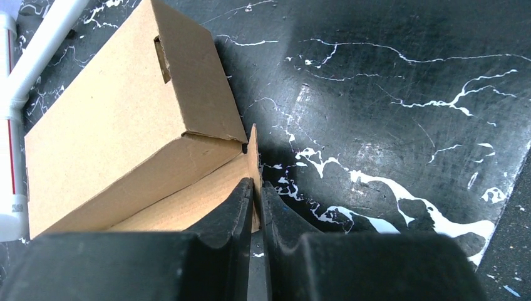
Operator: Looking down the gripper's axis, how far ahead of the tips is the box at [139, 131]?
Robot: Approx. 1.9cm.
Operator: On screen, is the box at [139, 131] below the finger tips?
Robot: No.
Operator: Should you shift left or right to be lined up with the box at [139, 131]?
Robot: The box at [139, 131]? left.
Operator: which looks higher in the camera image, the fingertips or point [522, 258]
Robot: In the camera image, the fingertips appear higher than point [522, 258].
